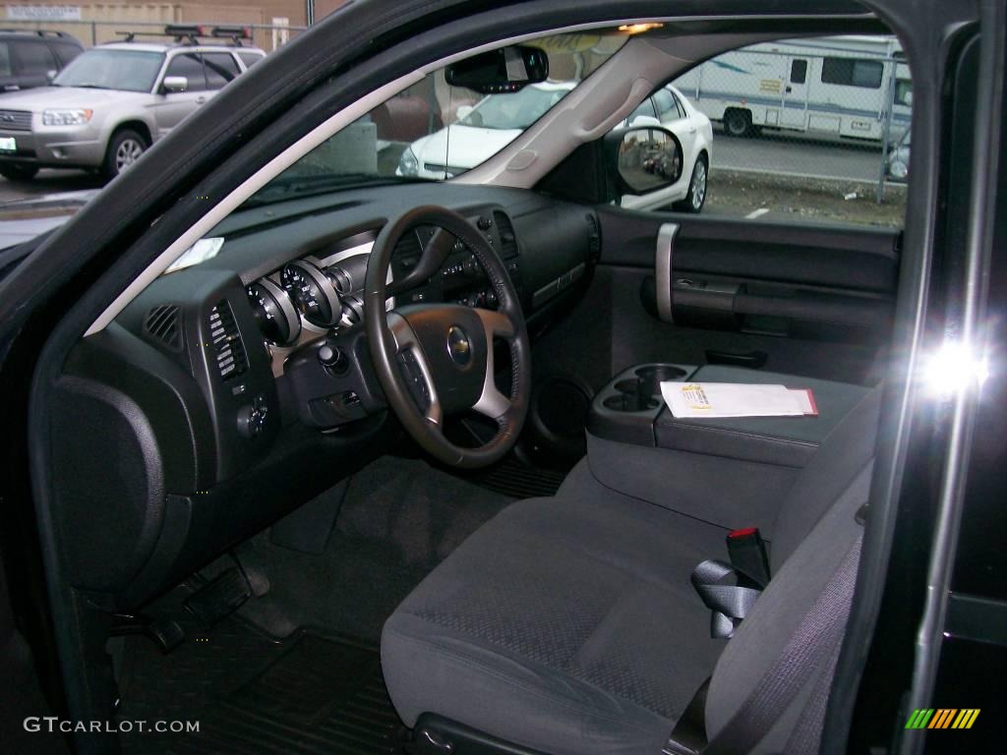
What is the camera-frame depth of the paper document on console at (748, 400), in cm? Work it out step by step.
Edge pixels: (663, 400), (815, 400)
Physical size across the line of sight ≈ 34.8 cm
Size in the image = 815 - 663 = 152 px
Focal length ≈ 1000 px
Depth = focal length × physical size / size in the image = 1000 × 34.8 / 152 = 228.9 cm
